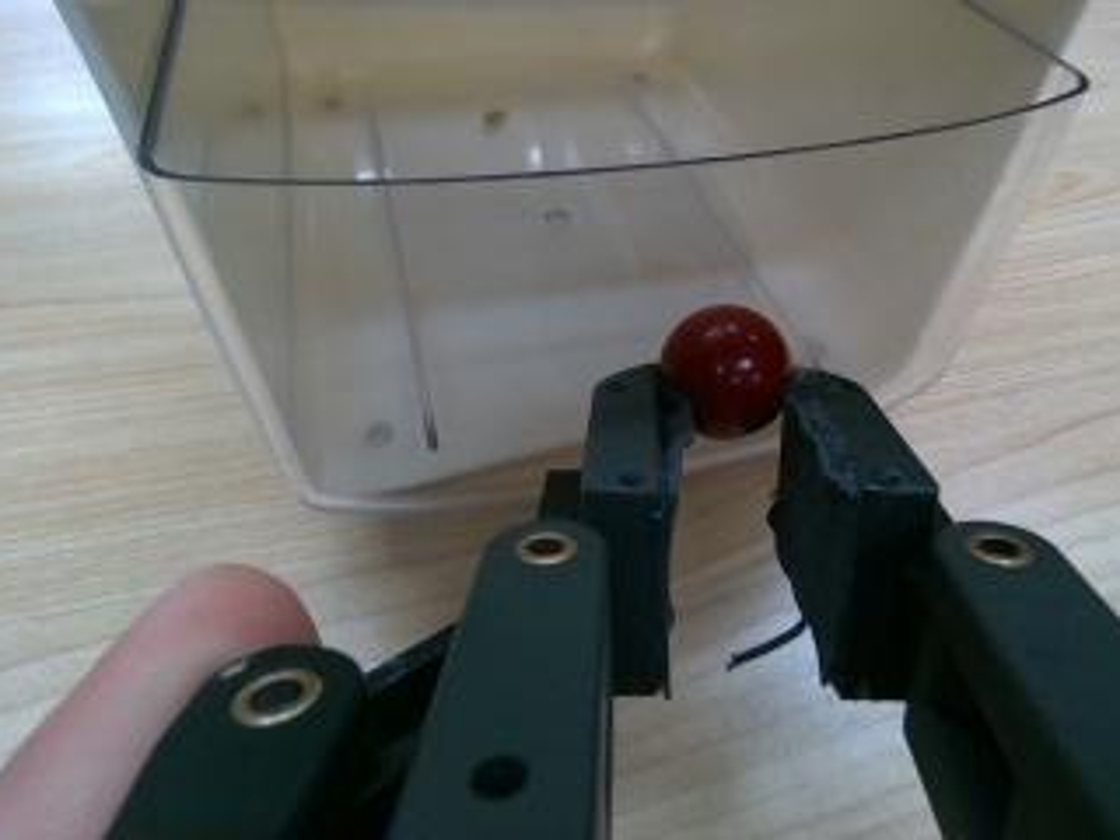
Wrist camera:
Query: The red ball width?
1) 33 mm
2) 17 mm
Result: 2
